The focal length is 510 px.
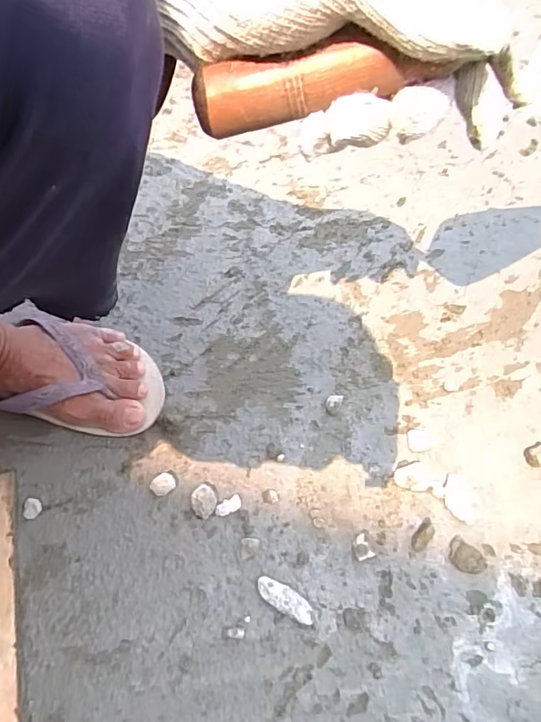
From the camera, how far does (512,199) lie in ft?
1.86

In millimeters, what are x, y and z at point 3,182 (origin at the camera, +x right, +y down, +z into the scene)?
(-83, -56, 155)

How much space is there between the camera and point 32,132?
0.14 meters

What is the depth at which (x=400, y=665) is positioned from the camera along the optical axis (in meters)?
0.41

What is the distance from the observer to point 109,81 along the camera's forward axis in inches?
5.79

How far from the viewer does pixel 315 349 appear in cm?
50.9

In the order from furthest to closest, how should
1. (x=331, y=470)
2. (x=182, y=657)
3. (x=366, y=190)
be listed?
(x=366, y=190) > (x=331, y=470) > (x=182, y=657)

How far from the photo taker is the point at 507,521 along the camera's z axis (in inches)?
17.49

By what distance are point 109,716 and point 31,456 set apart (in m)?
0.22

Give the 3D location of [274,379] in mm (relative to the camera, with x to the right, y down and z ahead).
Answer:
(3, 18, 498)

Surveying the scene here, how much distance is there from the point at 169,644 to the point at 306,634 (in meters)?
0.11

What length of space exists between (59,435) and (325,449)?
0.825ft

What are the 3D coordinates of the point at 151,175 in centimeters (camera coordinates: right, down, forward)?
(-14.1, -22.2, 59.8)

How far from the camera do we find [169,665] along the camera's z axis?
0.41 metres

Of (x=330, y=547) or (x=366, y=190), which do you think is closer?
(x=330, y=547)

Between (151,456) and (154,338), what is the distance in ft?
0.40

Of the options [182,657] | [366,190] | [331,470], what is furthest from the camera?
[366,190]

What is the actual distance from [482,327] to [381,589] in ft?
0.87

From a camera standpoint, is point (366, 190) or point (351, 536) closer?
point (351, 536)

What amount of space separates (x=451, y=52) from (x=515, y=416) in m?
0.37

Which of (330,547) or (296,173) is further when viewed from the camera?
(296,173)

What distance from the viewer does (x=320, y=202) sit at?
576 millimetres

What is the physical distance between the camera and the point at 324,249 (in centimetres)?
55.2
